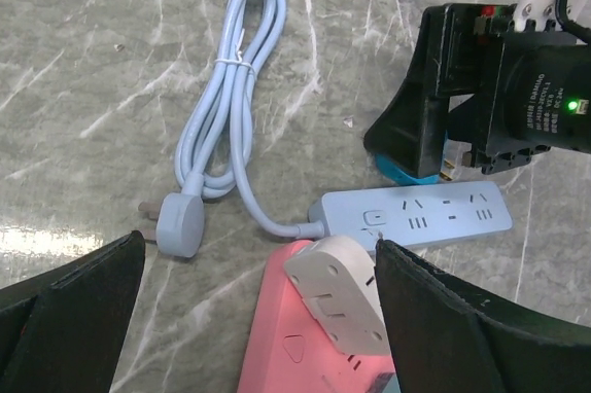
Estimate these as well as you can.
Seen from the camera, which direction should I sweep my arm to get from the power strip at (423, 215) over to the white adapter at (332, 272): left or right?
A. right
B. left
B. left
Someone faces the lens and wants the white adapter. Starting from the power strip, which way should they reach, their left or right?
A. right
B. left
A. right
